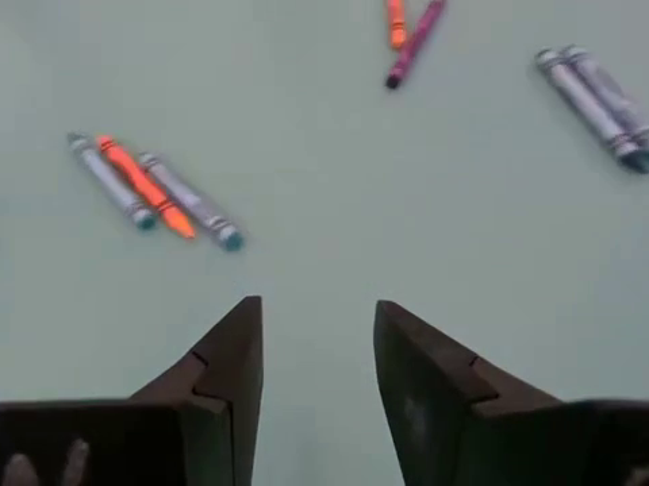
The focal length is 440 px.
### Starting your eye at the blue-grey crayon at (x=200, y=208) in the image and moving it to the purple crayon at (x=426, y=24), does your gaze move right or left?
right

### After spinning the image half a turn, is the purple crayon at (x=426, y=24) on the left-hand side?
yes

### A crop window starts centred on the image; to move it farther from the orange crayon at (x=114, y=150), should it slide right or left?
right

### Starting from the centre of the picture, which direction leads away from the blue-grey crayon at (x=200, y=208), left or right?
right

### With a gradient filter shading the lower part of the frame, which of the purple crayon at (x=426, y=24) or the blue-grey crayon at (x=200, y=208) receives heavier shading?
the blue-grey crayon

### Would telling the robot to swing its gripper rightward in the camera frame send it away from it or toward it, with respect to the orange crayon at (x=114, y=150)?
away from it

